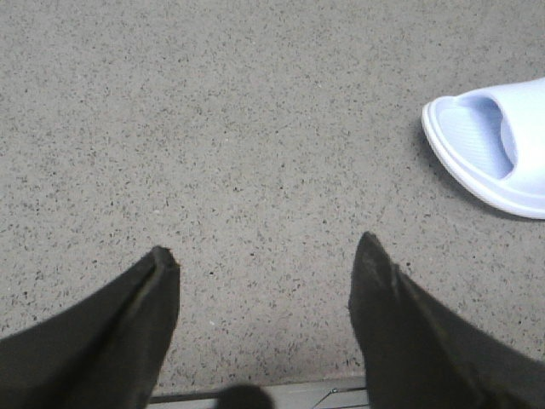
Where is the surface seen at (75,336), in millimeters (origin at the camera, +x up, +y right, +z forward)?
(-25, -33, 71)

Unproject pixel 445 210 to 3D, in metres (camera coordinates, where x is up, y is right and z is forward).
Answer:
(-0.017, 0.122, 0.297)

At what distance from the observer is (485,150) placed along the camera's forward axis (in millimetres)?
306

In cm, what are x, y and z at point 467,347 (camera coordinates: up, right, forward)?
(-2.8, 3.4, 7.3)

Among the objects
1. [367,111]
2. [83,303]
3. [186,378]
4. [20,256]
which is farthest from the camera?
[367,111]

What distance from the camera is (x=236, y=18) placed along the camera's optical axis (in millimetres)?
407

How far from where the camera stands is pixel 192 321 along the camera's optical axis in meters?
0.250

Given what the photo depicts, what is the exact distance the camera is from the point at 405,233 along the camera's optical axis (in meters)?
0.286

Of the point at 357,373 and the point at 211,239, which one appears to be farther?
the point at 211,239

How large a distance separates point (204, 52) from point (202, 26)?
3.6 cm

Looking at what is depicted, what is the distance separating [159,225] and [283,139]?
11.5 cm

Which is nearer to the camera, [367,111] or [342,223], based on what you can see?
[342,223]

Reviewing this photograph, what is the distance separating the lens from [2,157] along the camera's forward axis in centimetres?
31.1

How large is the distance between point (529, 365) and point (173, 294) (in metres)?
0.078

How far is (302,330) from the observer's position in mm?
249

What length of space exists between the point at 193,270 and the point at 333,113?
0.169 metres

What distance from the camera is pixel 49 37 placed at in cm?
38.4

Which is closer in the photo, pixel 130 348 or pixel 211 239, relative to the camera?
pixel 130 348

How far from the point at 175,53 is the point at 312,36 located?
0.128m

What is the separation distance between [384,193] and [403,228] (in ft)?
0.096

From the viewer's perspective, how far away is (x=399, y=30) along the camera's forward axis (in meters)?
0.404

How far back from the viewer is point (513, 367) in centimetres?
6.8

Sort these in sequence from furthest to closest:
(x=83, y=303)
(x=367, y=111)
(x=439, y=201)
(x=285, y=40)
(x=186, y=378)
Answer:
(x=285, y=40) → (x=367, y=111) → (x=439, y=201) → (x=186, y=378) → (x=83, y=303)
